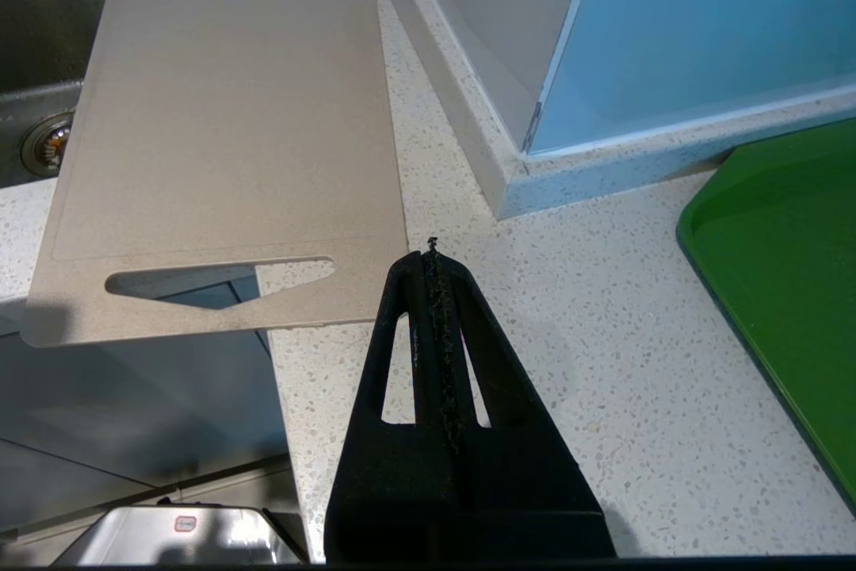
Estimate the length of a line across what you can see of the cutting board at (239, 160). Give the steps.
Actual size ≈ 24.5 cm
Edge pixels: (60, 174), (394, 148)
Size in the image = √((394 - 60)² + (174 - 148)²) = 335 px
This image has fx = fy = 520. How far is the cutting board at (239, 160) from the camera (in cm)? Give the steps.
Distance from the camera = focal length · actual size / size in the image = 520 · 24.5 / 335 = 38.0 cm
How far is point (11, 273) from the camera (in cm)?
34.2
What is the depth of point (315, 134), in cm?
38.3
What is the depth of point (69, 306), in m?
0.328
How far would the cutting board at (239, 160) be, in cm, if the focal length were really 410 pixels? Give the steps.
Distance from the camera = focal length · actual size / size in the image = 410 · 24.5 / 335 = 30.0 cm
